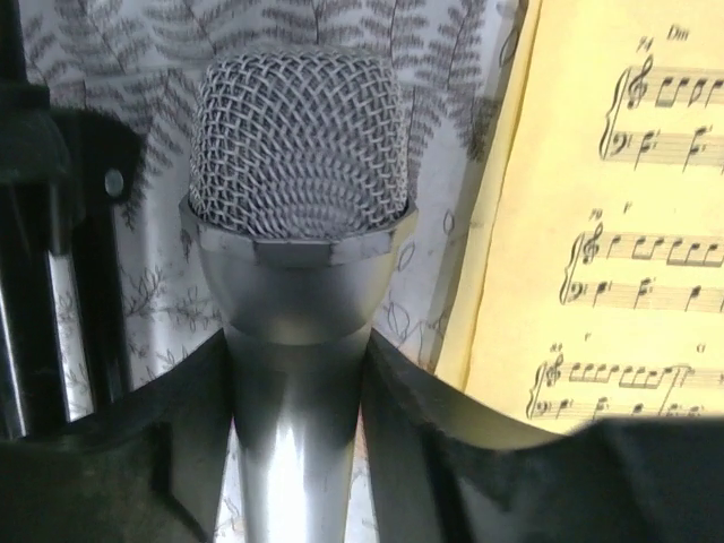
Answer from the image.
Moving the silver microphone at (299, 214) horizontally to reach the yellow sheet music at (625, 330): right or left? right
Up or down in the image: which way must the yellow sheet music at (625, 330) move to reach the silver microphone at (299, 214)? up
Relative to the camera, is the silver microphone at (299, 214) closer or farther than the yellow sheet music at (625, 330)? closer
